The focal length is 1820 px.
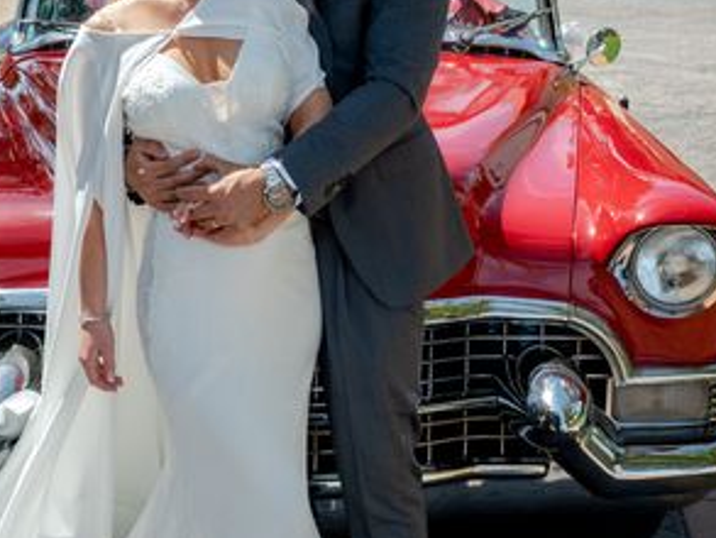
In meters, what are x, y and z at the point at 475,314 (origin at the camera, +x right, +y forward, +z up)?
(0.25, 3.90, -0.10)

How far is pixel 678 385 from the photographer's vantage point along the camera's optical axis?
403 centimetres

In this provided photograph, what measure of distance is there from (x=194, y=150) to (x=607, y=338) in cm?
110

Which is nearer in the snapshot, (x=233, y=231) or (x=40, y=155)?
(x=233, y=231)

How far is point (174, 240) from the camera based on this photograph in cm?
336

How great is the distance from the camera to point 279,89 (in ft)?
11.0

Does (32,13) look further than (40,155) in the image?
Yes

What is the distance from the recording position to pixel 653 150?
14.8ft

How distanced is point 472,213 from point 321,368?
68 centimetres

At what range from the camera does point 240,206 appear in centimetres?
324

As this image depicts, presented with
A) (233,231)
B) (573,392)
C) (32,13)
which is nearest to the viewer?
(233,231)

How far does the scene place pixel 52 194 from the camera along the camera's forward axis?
158 inches

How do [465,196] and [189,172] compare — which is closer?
[189,172]

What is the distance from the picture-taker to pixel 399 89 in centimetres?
336

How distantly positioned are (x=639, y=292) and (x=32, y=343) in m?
1.32

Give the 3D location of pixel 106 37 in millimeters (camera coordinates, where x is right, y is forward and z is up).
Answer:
(-474, 3399, 435)

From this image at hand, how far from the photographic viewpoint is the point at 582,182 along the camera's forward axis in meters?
4.20

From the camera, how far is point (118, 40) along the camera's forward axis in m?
3.40

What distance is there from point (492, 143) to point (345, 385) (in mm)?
1107

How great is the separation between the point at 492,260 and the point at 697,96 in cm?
853

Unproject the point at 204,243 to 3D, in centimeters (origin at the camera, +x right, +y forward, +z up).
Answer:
(-28, 333, 5)

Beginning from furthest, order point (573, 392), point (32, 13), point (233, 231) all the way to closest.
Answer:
point (32, 13)
point (573, 392)
point (233, 231)

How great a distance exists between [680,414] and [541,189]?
59 centimetres
